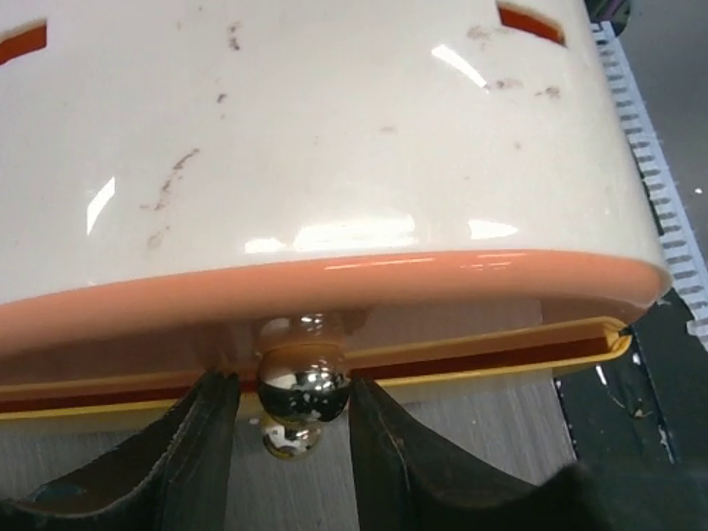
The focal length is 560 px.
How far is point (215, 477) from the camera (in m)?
0.117
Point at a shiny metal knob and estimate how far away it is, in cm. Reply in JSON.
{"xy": [302, 378], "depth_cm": 13.3}
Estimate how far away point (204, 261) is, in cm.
10.5
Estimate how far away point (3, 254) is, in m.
0.111
